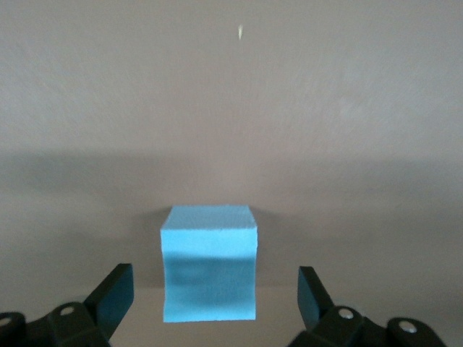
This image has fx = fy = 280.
Could you tell me whether the blue block would fit into a gap 100 mm wide? Return JSON.
=> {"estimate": true}
